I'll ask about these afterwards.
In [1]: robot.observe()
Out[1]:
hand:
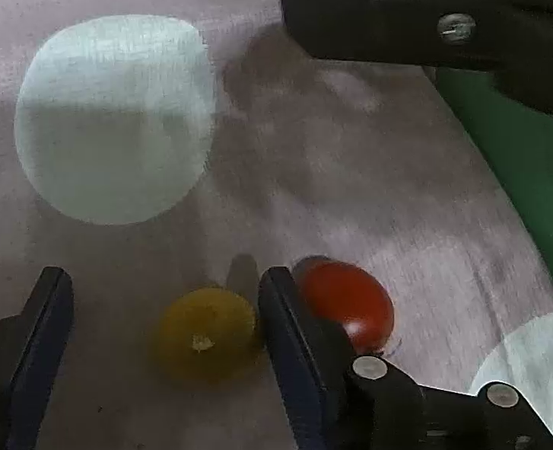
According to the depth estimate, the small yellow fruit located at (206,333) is 4.3 inches from the camera.
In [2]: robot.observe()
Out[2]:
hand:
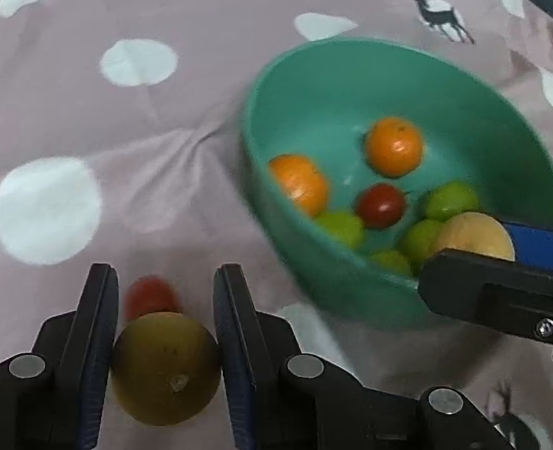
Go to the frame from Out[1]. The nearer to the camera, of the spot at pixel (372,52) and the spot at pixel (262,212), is the spot at pixel (372,52).
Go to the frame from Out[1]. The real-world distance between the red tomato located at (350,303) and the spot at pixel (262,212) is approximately 1.8 inches.
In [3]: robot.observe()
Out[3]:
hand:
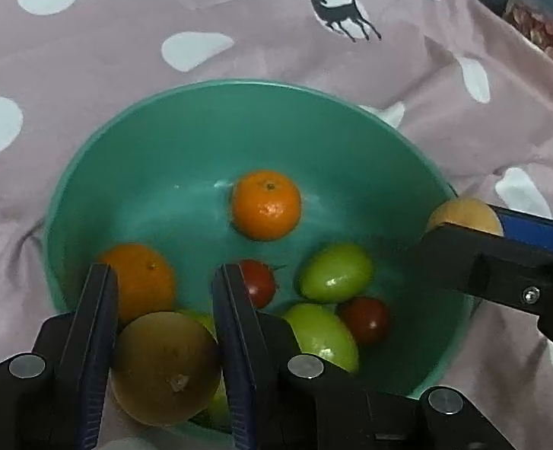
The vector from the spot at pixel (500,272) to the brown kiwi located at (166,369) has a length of 3.6 inches.
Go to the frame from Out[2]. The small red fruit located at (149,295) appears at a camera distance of 9.1 inches.
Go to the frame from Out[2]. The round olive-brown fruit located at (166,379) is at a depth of 3.9 inches.
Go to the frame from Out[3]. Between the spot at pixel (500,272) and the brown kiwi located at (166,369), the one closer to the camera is the brown kiwi located at (166,369).
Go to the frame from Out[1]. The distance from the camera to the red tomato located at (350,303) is 5.0 inches.
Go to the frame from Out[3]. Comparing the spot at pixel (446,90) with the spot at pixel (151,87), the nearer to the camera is the spot at pixel (151,87).
